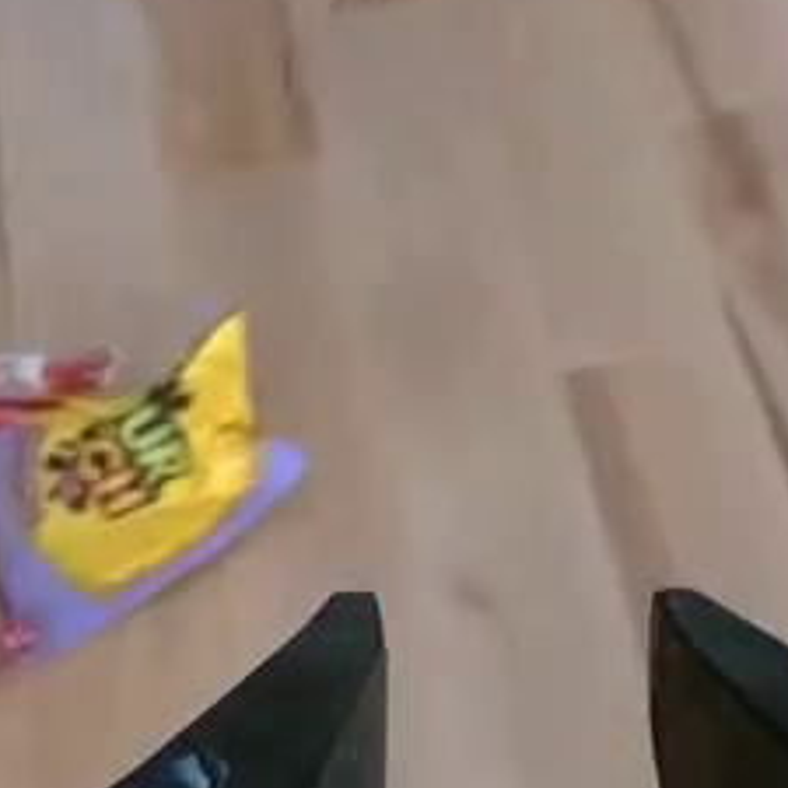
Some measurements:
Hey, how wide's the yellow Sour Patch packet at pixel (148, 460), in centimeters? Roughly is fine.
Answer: 4 centimeters wide.
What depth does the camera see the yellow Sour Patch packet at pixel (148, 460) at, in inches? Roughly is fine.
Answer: It's about 10 inches away.
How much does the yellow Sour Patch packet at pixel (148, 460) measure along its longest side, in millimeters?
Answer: That's around 51 millimeters.
